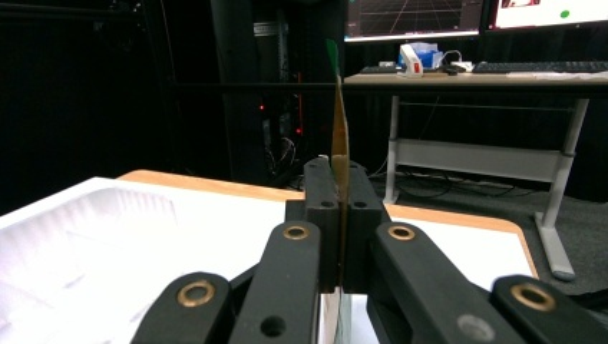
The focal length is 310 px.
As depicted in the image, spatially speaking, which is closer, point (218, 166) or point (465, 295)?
point (465, 295)

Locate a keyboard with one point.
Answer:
[532, 68]

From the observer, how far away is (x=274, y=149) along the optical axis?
2.01 metres

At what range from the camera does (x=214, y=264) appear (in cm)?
37.7

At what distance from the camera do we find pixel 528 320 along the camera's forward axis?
0.05 m

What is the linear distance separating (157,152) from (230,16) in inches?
30.25

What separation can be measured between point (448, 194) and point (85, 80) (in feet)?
6.27

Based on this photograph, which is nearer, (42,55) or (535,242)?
(42,55)

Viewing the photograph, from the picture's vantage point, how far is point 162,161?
1.64m

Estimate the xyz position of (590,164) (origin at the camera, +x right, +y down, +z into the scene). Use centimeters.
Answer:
(147.3, -3.9, 159.2)

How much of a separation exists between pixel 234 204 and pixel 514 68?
3.888 ft

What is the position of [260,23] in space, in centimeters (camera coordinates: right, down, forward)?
(-25.4, -87.1, 182.4)

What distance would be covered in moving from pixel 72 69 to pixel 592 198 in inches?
100.20

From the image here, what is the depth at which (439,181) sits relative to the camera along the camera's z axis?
6.548 feet

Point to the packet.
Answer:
(340, 136)

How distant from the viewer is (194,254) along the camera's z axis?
0.40 meters

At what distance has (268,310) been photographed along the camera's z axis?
51 mm

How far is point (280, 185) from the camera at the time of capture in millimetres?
1939

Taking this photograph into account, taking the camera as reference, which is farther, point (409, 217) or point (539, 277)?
point (539, 277)
